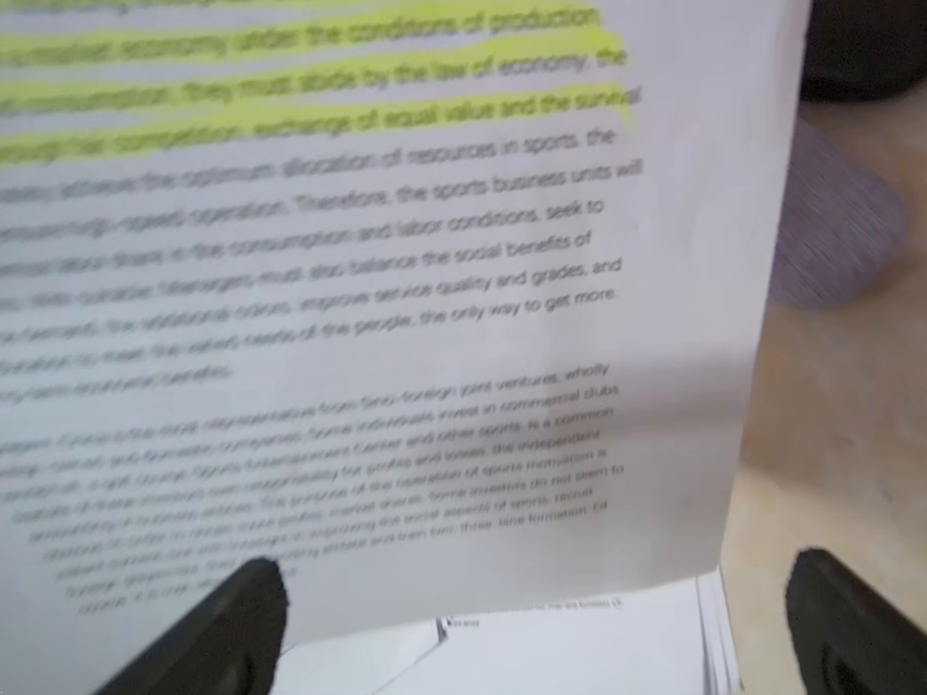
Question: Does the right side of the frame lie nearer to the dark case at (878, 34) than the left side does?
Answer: yes

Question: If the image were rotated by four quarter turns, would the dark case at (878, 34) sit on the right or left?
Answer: right

